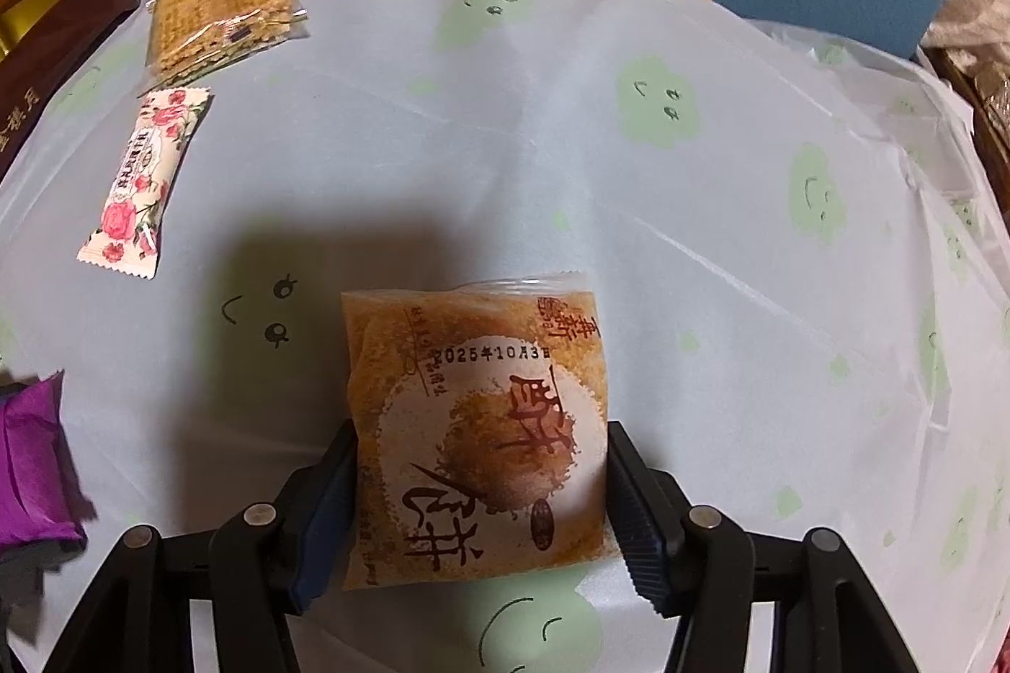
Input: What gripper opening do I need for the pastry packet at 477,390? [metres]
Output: approximately 0.060 metres
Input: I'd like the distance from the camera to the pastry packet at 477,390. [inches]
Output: approximately 4.0 inches
